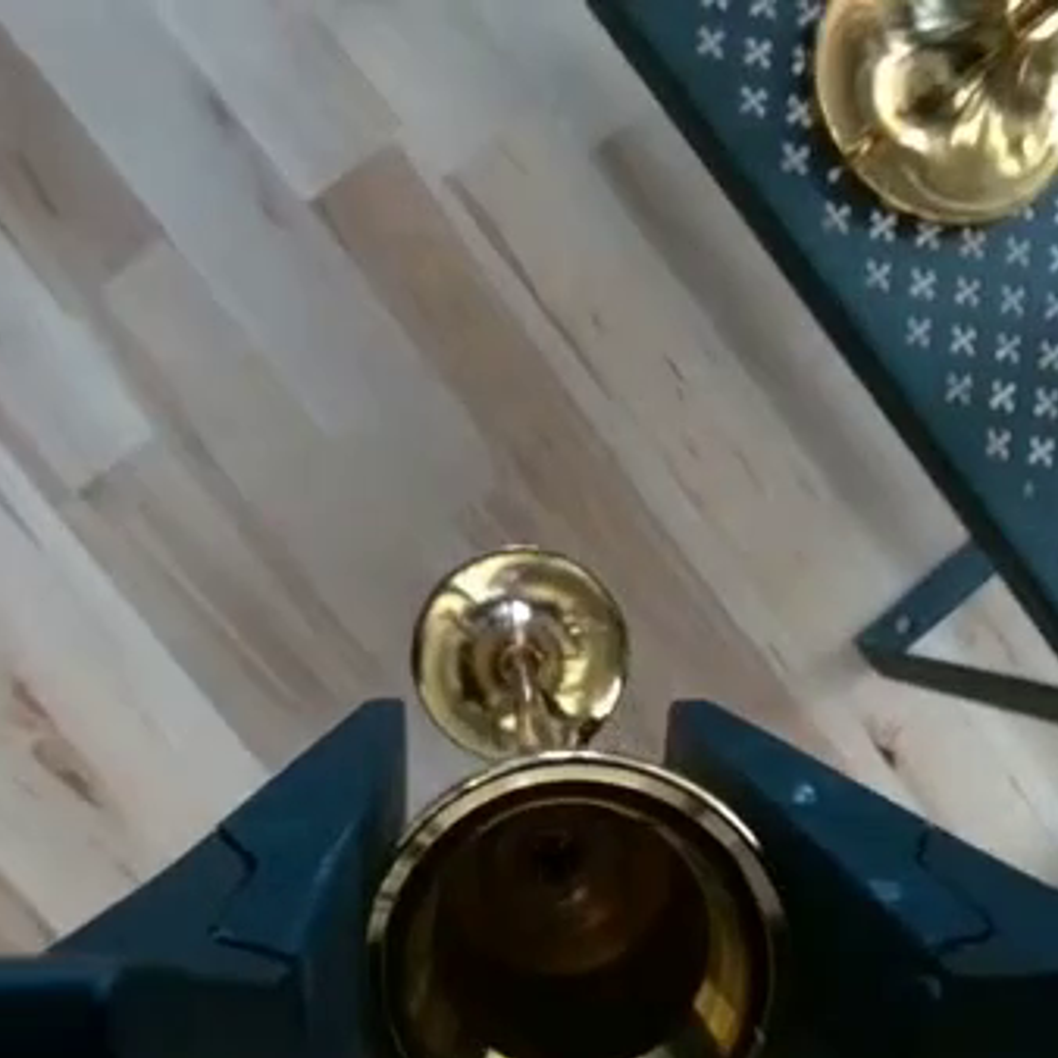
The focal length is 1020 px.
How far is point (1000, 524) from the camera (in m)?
0.237
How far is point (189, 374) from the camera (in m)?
0.348
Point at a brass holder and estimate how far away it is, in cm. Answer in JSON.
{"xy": [574, 909], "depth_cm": 9.0}
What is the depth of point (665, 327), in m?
0.367
